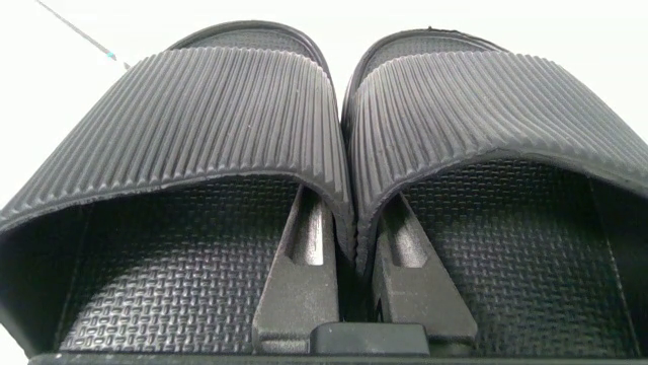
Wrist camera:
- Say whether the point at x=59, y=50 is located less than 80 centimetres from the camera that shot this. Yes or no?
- no
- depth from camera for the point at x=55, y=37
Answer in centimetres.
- 158.4 centimetres
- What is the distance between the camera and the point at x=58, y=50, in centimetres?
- 154.5 centimetres
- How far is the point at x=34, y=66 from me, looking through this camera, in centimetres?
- 149.7 centimetres
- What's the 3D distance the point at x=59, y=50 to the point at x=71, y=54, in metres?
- 0.064 metres
